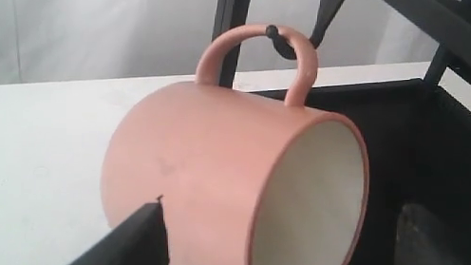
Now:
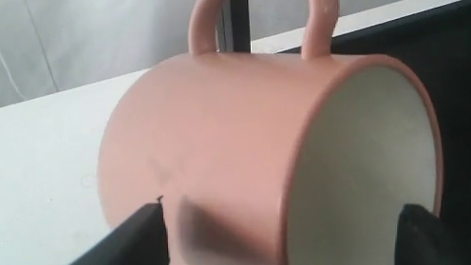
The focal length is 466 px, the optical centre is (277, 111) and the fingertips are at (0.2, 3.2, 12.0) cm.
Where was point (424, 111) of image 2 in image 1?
[361, 160]
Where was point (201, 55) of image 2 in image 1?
[204, 86]
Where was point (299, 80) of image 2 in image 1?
[280, 120]
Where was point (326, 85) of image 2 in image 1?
[298, 127]
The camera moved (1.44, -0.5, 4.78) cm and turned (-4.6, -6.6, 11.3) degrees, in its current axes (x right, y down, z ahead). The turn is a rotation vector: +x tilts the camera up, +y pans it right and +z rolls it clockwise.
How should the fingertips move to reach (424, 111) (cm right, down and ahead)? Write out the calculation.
Match in image 1: (361, 160)
Lens distortion: small
Corrected for the turn = (361, 160) rotated by (4.6, 6.6, -11.3) degrees = (422, 100)
Disparity in y = 100 - 111 = -11 px
Pixels from centre = 100 - 111 = -11 px
Depth = (focal length * move down - pixels from centre * move ahead) / disparity = (466 * (-0.5) - (-11) * 4.78) / (-11) = (-233 - (-52.58)) / (-11) = -180.42 / (-11) = 16.4 cm
Right of the camera = (x - centre x) * depth / focal length = (424 - 277) * 16.4 / 466 = 5.2 cm
Down from the camera = (y - centre y) * depth / focal length = (111 - 111) * 16.4 / 466 = 0.0 cm
From the fingertips = (right, down, depth) - fingertips = (5.2, 0.0, 16.4) - (0.2, 3.2, 12.0) = (5.0, -3.2, 4.4) cm
Between the fingers? no
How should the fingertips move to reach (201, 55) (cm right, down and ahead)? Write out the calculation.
Match in image 1: (204, 86)
Lens distortion: small
Corrected for the turn = (204, 86) rotated by (4.6, 6.6, -11.3) degrees = (251, 58)
Disparity in x = 251 - 201 = 50 px
Pixels from centre = 251 - 277 = -26 px
Depth = (focal length * move right - pixels from centre * move ahead) / disparity = (466 * 1.44 - (-26) * 4.78) / 50 = (671.04 - (-124.28)) / 50 = 795.32 / 50 = 15.9 cm
Right of the camera = (x - centre x) * depth / focal length = (201 - 277) * 15.9 / 466 = -2.6 cm
Down from the camera = (y - centre y) * depth / focal length = (55 - 111) * 15.9 / 466 = -1.9 cm
From the fingertips = (right, down, depth) - fingertips = (-2.6, -1.9, 15.9) - (0.2, 3.2, 12.0) = (-2.8, -5.1, 3.9) cm
Between the fingers? no
